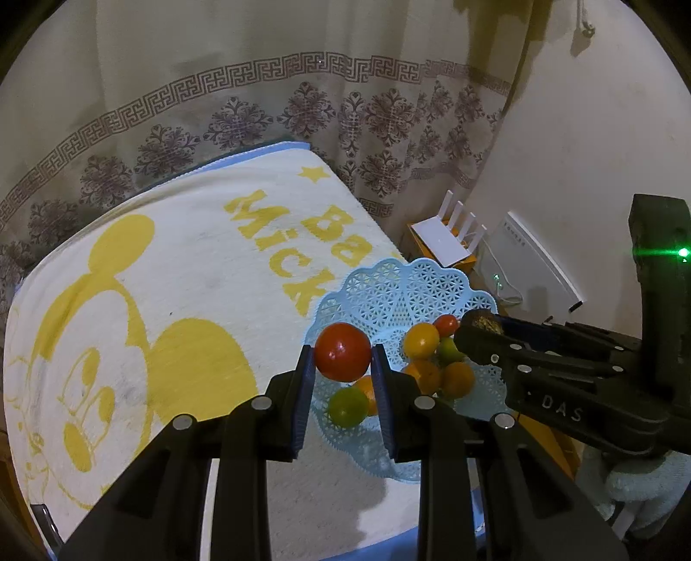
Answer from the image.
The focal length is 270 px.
Query: Kindly provide the distance between the red tomato at column 342, row 350 and the point at column 313, row 468. (Unit: m) A rough figure will do.
Result: 0.18 metres
Query: Kindly provide the distance between the point at column 538, row 286 and the point at column 521, row 124. (Unit: m) A rough figure will do.
Result: 0.56 metres
Query: Kindly provide the distance between the point at column 245, row 410 and the point at column 244, row 115. (Unit: m) A rough figure will do.
Result: 0.54 metres
Query: Kindly provide the distance between the point at column 390, row 380 and the point at column 233, row 260. (Unit: m) A rough figure will do.
Result: 0.28 metres
Query: Quick one: depth of the point at column 538, row 286 (m)? A rough figure will do.
Result: 0.76 metres
